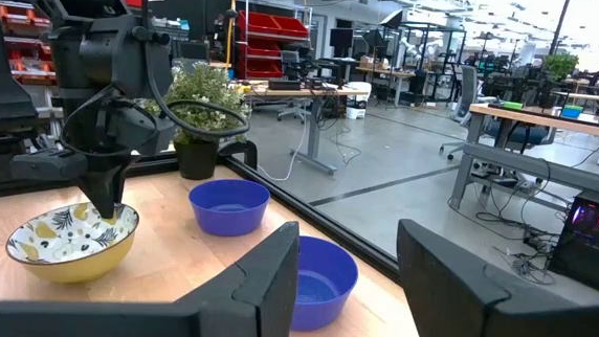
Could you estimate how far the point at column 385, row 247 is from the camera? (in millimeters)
2085 mm
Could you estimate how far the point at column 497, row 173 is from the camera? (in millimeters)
2671 mm
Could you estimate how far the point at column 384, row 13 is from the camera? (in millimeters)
5353 mm
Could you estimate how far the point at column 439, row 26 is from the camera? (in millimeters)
5062 mm
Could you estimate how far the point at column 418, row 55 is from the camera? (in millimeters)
5382 mm
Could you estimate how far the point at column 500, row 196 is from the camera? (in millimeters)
2822 mm
